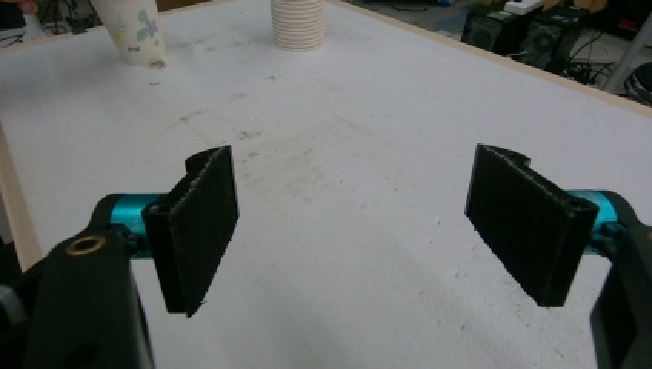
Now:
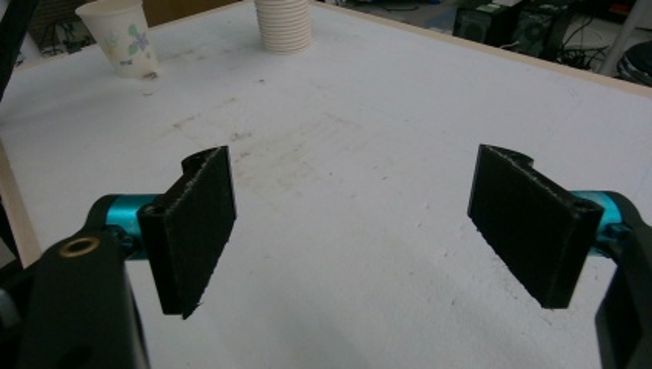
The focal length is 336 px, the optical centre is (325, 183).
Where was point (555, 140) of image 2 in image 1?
[570, 162]
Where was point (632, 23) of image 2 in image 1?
[641, 41]
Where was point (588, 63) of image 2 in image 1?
[593, 78]
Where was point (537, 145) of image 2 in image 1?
[553, 166]
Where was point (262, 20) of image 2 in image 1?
[276, 15]
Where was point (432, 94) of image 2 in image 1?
[446, 104]
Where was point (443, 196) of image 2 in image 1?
[455, 212]
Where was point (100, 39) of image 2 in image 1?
[108, 22]
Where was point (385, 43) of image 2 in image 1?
[399, 47]
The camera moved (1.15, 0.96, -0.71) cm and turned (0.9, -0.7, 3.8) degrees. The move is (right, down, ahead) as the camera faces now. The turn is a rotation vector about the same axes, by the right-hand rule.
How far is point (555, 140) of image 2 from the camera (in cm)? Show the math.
In image 1: (570, 162)
Lens distortion: small
Corrected for the turn = (570, 162) rotated by (-0.9, 0.7, -3.8) degrees = (574, 151)
Parallax in x = 574 - 555 = 19 px
Pixels from centre = 574 - 325 = 249 px
Depth = (focal length · move right - pixels from centre · move ahead) / parallax = (336 · 1.15 - 249 · (-0.71)) / 19 = (386.4 - (-176.79)) / 19 = 563.19 / 19 = 29.6 cm
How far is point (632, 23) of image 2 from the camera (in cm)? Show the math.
In image 1: (641, 41)
Lens distortion: small
Corrected for the turn = (641, 41) rotated by (-0.9, 0.7, -3.8) degrees = (637, 25)
Parallax in x = 637 - 632 = 5 px, too small to triangulate
Estimated depth ≈ 132.3 cm
